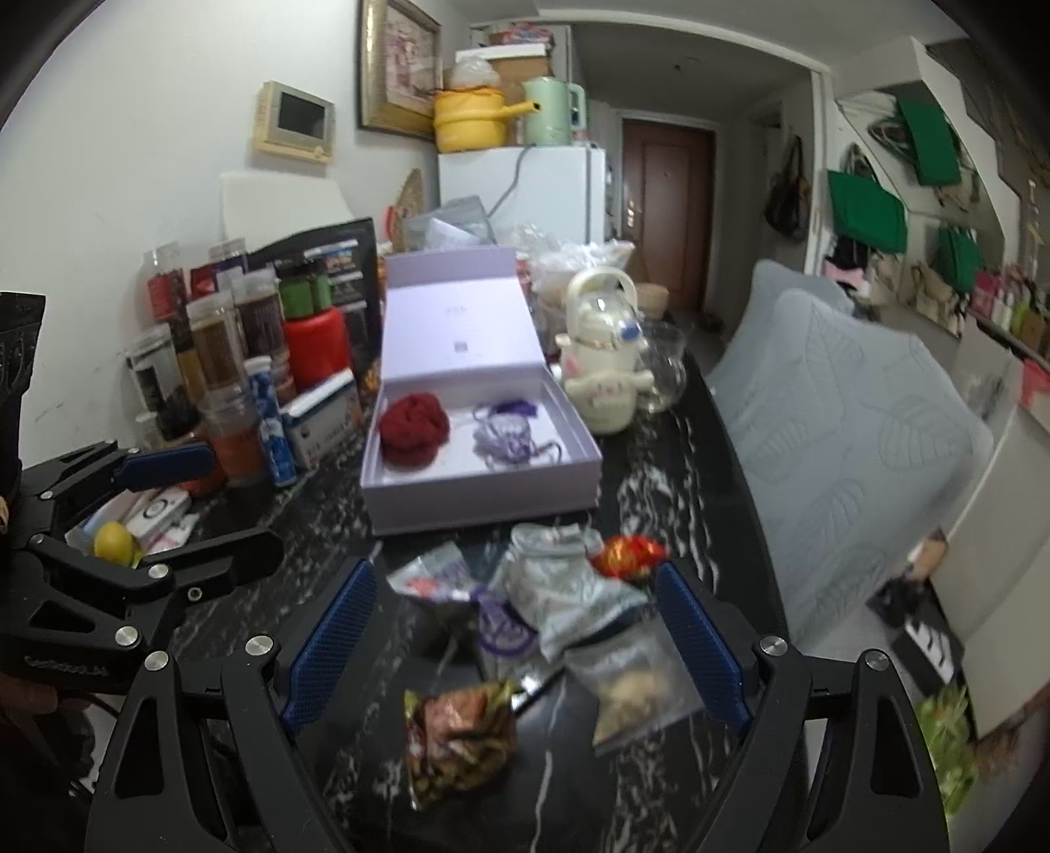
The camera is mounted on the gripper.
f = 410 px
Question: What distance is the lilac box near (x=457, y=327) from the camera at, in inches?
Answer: 22.6 inches.

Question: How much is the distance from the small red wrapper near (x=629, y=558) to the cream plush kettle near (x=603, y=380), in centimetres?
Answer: 20.6 centimetres.

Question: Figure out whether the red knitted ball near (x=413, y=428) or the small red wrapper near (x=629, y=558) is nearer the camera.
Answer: The small red wrapper.

